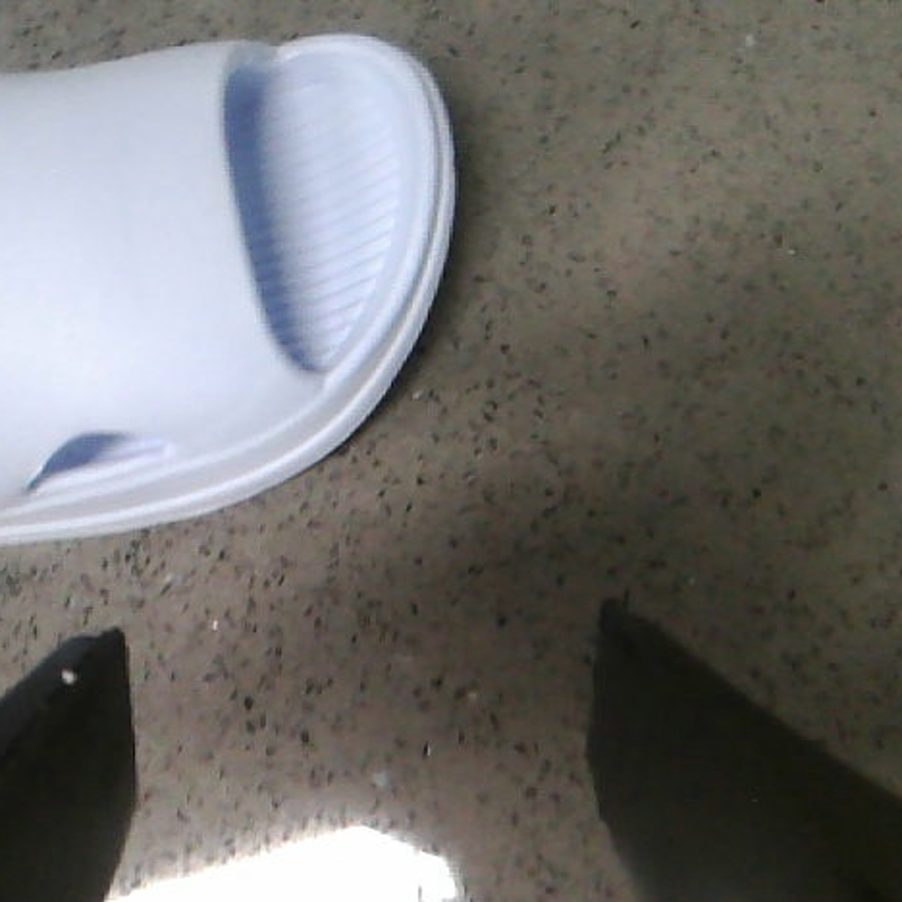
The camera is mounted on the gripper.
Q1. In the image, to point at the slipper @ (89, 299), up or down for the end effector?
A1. Up

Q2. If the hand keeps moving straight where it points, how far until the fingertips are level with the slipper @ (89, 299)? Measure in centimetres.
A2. ~10.0 cm

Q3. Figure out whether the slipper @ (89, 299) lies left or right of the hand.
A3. Left

